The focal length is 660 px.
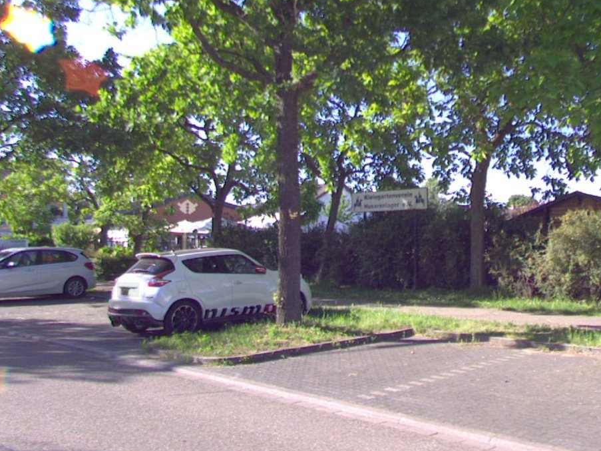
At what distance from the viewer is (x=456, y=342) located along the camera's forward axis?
427 inches

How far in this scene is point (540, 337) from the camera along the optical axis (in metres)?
10.2

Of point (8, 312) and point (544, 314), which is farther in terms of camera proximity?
point (8, 312)

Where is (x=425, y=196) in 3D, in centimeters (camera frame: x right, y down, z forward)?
(361, -80, 1880)

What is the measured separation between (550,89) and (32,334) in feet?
33.8

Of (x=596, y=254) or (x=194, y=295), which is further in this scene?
(x=596, y=254)

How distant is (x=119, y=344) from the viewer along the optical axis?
11.6 metres

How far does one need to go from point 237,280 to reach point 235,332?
171 cm

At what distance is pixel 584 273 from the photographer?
15623 millimetres

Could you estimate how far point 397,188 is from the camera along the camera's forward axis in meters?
22.7

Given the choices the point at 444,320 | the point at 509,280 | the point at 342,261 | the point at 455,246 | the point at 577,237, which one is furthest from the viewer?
the point at 342,261

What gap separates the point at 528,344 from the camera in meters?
9.92

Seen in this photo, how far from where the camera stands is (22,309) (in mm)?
19003

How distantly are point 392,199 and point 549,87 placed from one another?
372 inches

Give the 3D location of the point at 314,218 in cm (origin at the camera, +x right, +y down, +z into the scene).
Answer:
(66, -30, 2826)

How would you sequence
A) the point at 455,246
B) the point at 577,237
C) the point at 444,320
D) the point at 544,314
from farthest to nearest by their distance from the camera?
the point at 455,246 > the point at 577,237 > the point at 544,314 > the point at 444,320

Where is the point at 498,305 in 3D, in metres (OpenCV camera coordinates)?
(4.59, 1.80, 14.92)

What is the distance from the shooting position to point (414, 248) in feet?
63.3

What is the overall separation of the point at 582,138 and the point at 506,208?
10.7 ft

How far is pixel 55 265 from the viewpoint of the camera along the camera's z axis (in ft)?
69.6

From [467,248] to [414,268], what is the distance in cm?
180

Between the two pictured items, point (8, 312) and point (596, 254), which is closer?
point (596, 254)

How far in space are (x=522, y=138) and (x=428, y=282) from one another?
6.61 meters
